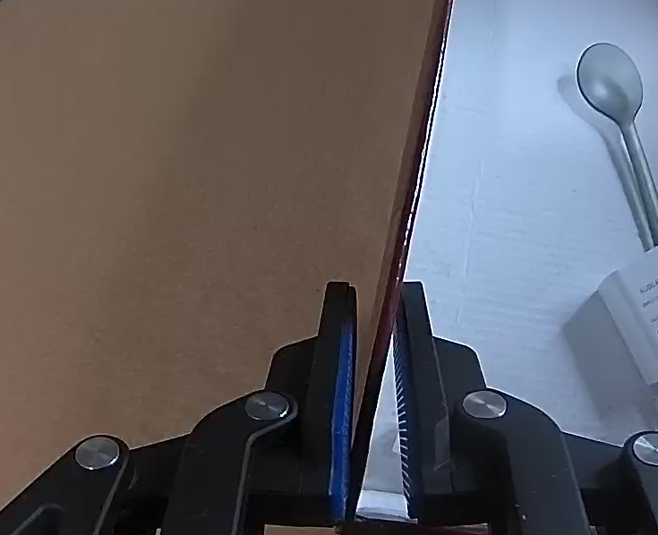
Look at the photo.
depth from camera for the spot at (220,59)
About 10.3 inches
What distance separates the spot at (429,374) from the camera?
About 3.6 inches
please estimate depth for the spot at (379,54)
About 10.1 inches
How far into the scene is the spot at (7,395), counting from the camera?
About 8.1 inches
